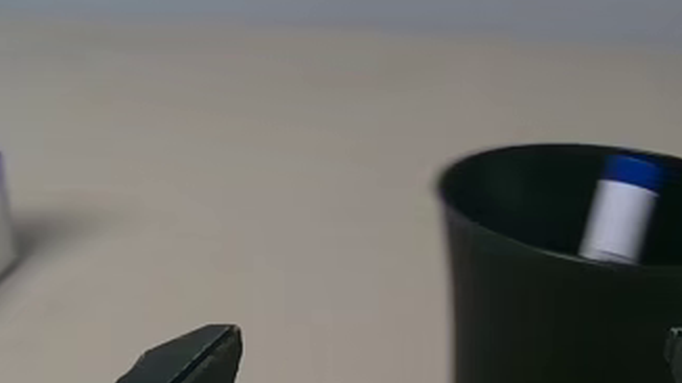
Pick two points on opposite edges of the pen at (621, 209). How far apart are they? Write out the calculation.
Physical span ≈ 1.6 cm
Edge pixels: (592, 201), (650, 217)
Apparent span = √((650 − 592)² + (217 − 201)²) = 60 px
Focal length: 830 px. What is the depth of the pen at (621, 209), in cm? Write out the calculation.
Distance from the camera = focal length × physical span / apparent span = 830 × 1.6 / 60 = 22.1 cm
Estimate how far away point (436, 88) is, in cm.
79.9
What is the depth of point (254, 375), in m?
0.335
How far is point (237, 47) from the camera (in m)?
0.964
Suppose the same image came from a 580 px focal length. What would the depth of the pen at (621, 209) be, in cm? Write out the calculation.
Distance from the camera = focal length × physical span / apparent span = 580 × 1.6 / 60 = 15.5 cm
